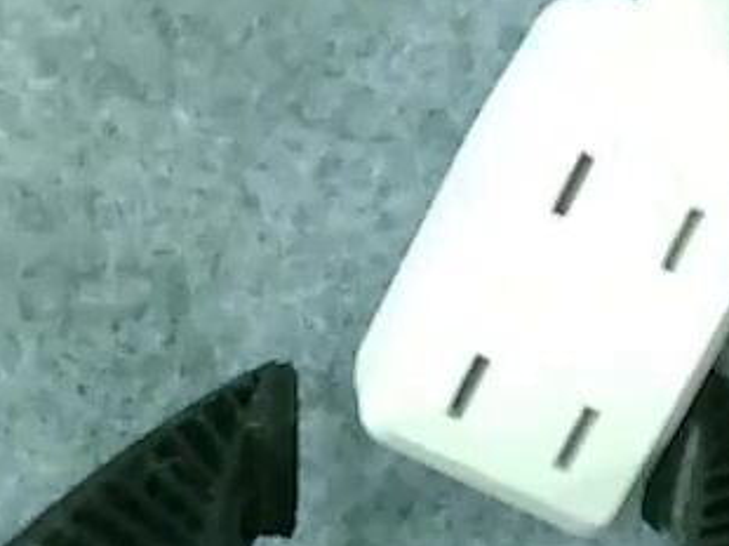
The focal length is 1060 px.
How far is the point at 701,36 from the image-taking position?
11.4 centimetres

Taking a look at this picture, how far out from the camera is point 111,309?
0.149 meters

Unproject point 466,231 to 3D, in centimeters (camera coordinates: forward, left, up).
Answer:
(11.8, -1.1, 0.5)

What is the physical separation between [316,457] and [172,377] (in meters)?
0.023

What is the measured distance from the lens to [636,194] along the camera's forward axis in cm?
11.6

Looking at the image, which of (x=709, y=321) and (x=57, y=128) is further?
(x=57, y=128)

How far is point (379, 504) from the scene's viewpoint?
6.07 inches

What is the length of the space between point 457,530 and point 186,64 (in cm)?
7.6

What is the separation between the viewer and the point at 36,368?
153mm

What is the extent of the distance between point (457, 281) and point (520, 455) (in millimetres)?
21

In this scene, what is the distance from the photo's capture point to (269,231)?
0.144 meters

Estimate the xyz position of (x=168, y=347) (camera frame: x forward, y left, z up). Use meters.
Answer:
(0.150, 0.027, -0.010)

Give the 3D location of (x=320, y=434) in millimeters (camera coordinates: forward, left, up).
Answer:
(152, 6, -23)

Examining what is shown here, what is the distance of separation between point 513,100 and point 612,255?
0.80 inches

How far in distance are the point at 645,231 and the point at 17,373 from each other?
90mm

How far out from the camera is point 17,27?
13.8 centimetres

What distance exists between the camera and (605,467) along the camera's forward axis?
0.122 m

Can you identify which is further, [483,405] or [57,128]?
[57,128]

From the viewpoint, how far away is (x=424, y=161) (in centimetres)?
13.9

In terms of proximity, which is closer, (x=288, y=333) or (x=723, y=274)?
(x=723, y=274)
